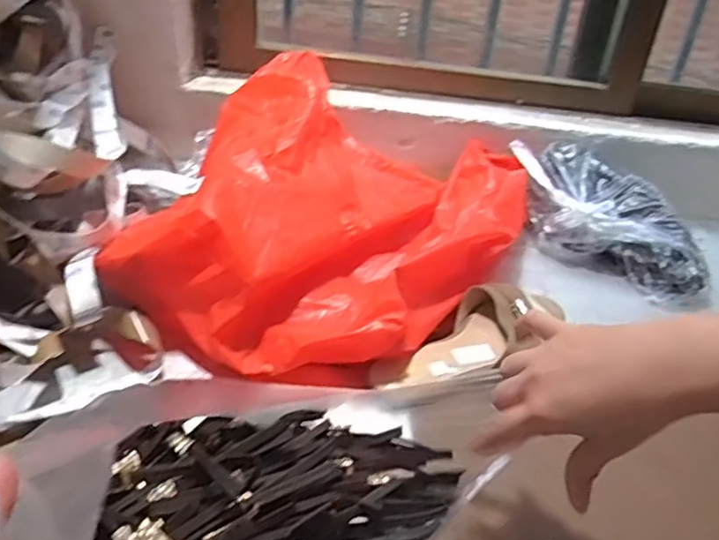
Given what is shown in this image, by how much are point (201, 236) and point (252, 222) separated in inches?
2.15

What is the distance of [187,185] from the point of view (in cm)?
73.4

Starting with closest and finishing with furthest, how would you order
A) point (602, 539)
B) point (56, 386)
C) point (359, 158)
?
point (602, 539) → point (56, 386) → point (359, 158)

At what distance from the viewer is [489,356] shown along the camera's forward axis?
2.022ft

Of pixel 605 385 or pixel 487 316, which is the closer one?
pixel 605 385

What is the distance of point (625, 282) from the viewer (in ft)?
2.516

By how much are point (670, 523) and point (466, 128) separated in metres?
0.570

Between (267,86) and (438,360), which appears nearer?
(438,360)

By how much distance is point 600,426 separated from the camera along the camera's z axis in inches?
14.31

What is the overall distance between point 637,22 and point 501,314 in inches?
19.74

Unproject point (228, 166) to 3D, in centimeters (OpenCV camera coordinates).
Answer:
(-13.0, -10.4, 64.1)

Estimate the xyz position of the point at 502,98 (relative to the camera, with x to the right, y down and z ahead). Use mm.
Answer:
(216, -259, 942)

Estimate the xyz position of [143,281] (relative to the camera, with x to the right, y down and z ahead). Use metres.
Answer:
(-0.210, 0.010, 0.633)

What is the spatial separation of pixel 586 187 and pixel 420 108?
25.8 cm

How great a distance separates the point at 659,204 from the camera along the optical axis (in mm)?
790

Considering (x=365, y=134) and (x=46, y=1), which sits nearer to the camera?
(x=46, y=1)

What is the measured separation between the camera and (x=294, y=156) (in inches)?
28.03

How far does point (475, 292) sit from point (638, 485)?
9.32 inches

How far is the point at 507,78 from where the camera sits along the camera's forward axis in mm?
930

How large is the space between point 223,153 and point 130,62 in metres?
0.306

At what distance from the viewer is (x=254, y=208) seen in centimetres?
61.5

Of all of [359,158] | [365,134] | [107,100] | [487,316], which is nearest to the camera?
[487,316]

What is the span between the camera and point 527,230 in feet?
2.709
